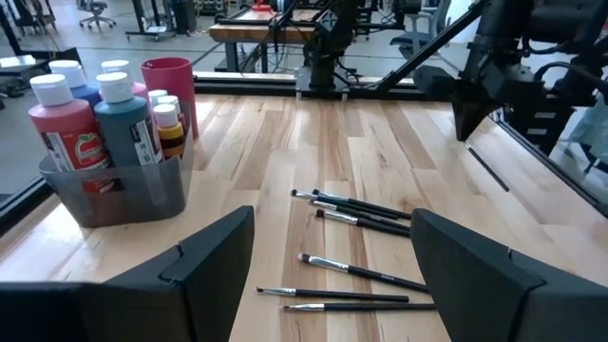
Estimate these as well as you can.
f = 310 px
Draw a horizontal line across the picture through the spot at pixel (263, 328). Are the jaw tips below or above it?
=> In the picture, the jaw tips are above the spot at pixel (263, 328).
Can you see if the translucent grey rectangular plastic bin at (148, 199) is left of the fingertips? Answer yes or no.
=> Yes
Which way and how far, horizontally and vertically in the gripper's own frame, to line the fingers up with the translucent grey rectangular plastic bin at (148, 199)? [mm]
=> In the gripper's own frame, pointing the fingers straight at the translucent grey rectangular plastic bin at (148, 199) calls for a shift of 191 mm left and 92 mm down.
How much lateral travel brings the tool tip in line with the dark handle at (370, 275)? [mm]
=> I'd say 54 mm right.
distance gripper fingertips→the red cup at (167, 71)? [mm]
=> The fingertips are 445 mm from the red cup at (167, 71).
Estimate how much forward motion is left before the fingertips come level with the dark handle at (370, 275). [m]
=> 0.158 m along the approach axis.
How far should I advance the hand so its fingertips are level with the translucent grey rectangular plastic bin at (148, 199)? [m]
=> Roughly 0.222 m ahead of the tips.
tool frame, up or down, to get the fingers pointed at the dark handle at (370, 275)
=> For pointing at the dark handle at (370, 275), the required vertical shift in the gripper frame is down.
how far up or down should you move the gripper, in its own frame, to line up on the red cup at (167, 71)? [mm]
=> The up/down move of the end effector in its own frame that lines it up with the red cup at (167, 71) is 43 mm up.
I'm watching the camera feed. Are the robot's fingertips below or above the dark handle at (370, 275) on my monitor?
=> The robot's fingertips appear above the dark handle at (370, 275) in the photo.
